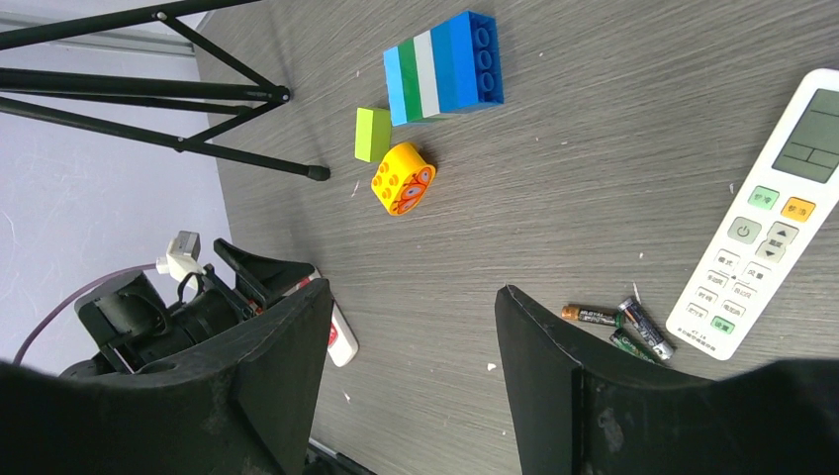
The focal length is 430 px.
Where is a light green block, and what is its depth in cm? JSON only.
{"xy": [374, 118], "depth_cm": 40.8}
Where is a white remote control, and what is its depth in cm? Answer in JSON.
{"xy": [785, 202], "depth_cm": 20.4}
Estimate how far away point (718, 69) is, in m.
0.228
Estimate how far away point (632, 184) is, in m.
0.270
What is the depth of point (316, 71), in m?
0.505
